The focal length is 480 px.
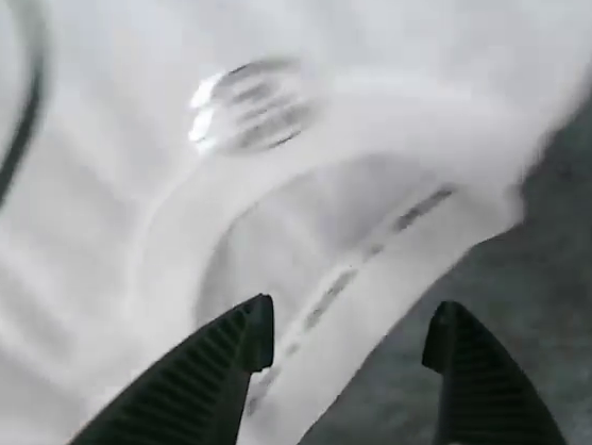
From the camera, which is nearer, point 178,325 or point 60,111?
point 60,111

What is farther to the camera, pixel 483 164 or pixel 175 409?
pixel 483 164

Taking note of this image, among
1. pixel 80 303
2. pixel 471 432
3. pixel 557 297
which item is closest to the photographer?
pixel 471 432

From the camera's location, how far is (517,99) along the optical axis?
5.03 inches

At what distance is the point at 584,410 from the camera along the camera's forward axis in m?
0.178

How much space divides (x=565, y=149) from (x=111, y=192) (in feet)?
0.447

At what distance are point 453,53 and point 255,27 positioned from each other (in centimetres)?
5.2

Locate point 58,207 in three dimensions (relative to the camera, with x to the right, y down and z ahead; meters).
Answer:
(-0.077, -0.005, 0.159)

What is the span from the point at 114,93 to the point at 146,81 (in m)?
0.010

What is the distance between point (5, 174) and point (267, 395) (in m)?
0.122

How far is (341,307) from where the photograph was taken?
167 millimetres

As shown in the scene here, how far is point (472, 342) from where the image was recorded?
4.22 inches

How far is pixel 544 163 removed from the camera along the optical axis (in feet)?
0.442

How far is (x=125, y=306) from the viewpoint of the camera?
176 mm

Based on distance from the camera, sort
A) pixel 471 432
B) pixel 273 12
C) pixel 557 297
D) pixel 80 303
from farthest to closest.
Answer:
pixel 80 303 > pixel 557 297 > pixel 273 12 > pixel 471 432

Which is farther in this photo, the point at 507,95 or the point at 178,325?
the point at 178,325

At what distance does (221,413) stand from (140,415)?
0.048 feet

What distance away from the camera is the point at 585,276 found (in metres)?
0.150

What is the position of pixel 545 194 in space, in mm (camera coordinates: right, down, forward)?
(73, -8, 139)

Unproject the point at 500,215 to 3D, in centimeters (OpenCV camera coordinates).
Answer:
(6.2, -0.2, 14.4)

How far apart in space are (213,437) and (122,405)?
0.018 meters

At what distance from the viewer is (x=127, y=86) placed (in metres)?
0.138

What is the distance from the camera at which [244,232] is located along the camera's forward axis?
0.514ft
